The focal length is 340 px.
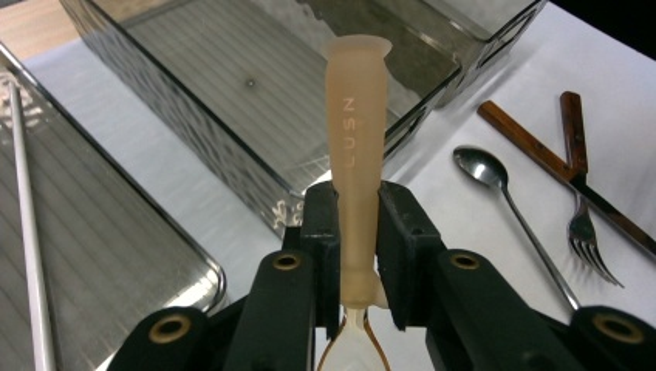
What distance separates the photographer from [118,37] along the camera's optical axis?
198 mm

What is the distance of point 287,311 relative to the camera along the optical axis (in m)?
0.055

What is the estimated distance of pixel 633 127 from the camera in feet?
1.111

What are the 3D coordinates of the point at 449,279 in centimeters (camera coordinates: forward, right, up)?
(6.3, 2.3, -1.8)

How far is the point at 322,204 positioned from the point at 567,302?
243 millimetres

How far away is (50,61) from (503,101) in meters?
0.396

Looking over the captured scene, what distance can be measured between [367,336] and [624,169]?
0.347m

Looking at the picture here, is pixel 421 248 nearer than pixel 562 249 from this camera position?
Yes

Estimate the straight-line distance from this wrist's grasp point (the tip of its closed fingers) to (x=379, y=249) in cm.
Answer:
2.9

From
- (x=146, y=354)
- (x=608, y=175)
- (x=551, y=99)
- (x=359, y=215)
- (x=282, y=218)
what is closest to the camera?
(x=146, y=354)

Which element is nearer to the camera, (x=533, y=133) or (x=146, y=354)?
(x=146, y=354)

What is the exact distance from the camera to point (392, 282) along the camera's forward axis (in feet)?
0.257

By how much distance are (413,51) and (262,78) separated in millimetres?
127

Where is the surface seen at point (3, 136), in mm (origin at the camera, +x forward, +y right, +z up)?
(224, -218, 33)

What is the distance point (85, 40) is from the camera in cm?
26.9

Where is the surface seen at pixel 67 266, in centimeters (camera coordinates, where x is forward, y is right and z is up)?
(19.4, -15.2, -4.7)

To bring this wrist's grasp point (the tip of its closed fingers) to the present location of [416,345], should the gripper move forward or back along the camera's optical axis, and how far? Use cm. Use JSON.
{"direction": "forward", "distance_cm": 9.4}

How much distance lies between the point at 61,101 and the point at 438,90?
270 millimetres

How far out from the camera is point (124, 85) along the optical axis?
26.3cm

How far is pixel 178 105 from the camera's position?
0.200 metres

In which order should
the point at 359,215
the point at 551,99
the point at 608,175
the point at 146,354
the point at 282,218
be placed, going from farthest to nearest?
the point at 551,99 > the point at 608,175 > the point at 282,218 > the point at 359,215 > the point at 146,354

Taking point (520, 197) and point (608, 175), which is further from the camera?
point (608, 175)

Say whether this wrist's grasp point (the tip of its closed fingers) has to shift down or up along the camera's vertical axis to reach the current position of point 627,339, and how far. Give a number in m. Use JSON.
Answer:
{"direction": "down", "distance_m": 0.017}

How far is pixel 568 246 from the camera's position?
0.259 meters

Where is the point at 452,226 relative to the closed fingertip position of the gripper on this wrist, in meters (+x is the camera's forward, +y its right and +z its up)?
(0.138, 0.084, -0.023)

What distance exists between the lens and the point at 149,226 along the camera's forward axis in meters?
0.212

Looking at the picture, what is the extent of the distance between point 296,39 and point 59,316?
27.5 cm
